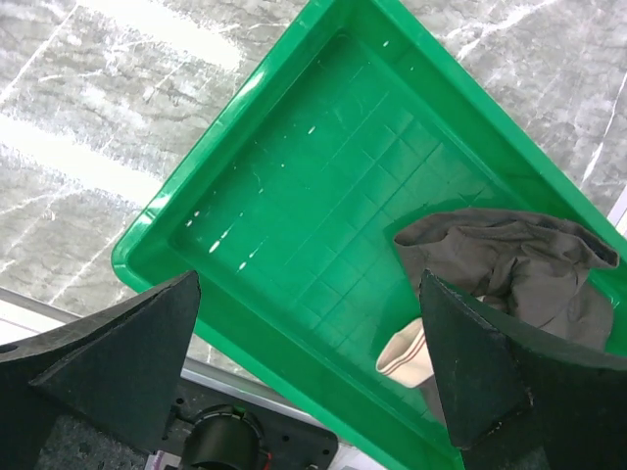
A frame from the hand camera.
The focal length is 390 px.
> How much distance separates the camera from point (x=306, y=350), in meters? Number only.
0.334
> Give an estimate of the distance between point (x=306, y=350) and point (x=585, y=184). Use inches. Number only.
10.8
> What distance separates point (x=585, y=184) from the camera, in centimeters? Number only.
32.1
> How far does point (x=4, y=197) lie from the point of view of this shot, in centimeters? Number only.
29.6
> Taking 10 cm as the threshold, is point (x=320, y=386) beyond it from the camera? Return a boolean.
True
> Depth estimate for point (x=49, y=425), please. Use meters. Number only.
0.069
